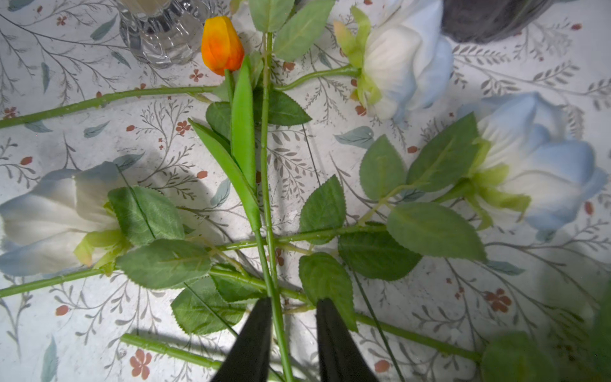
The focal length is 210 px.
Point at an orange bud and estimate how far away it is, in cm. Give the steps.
Location: (221, 45)
Edge pixels: (201, 53), (238, 37)
Size in the image = sqrt((238 - 201)^2 + (53 - 37)^2) = 40 px
Physical size ≈ 3.1 cm
Distance = focal length * physical size / size in the image = 210 * 3.1 / 40 = 16.3 cm
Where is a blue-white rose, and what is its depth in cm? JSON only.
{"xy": [537, 165], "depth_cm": 11.2}
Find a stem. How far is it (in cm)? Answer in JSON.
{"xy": [298, 82], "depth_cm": 19.0}
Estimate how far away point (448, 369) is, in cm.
14.6
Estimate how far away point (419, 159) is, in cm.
15.5
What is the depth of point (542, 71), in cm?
18.0
